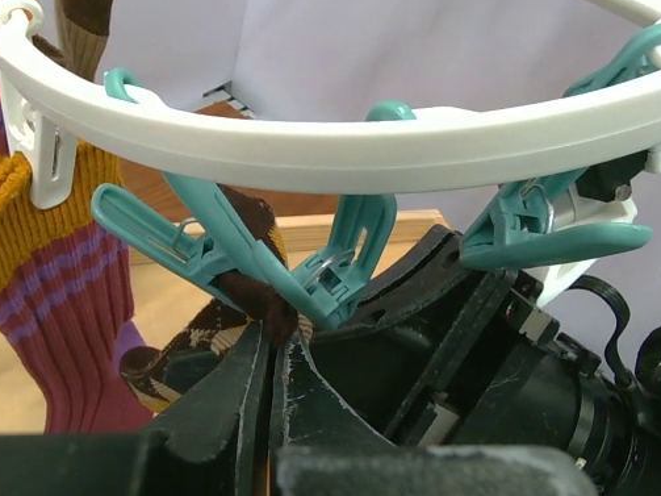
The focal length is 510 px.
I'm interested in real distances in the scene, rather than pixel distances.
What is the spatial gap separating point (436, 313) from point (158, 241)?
0.10 m

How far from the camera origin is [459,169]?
0.302 ft

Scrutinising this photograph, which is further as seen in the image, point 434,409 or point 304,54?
point 304,54

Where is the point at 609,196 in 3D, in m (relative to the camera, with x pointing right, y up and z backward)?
(0.093, 0.017, -0.174)

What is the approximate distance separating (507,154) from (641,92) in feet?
0.08

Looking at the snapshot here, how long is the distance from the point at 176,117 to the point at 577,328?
0.69 meters

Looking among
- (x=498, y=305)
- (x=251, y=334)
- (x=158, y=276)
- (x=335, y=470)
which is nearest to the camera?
(x=335, y=470)

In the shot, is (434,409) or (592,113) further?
(434,409)

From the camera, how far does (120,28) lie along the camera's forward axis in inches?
23.45

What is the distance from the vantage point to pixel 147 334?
49.1 centimetres

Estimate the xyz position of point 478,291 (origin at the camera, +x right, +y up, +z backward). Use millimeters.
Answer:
(48, -14, -170)

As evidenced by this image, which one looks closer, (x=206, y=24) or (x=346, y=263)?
(x=346, y=263)

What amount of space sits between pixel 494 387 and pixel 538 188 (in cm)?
6.7

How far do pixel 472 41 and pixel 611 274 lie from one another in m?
0.31

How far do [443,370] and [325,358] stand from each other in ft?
0.14

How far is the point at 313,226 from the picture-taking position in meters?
0.60

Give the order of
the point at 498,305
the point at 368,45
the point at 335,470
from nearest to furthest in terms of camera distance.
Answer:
the point at 335,470 < the point at 498,305 < the point at 368,45

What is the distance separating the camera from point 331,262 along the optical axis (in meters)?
0.14

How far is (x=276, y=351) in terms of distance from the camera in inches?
4.67

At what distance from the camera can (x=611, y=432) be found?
188mm

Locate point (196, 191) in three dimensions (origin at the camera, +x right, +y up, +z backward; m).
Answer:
(-0.032, 0.013, -0.121)

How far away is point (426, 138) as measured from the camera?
0.291 ft

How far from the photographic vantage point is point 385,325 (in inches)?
6.98
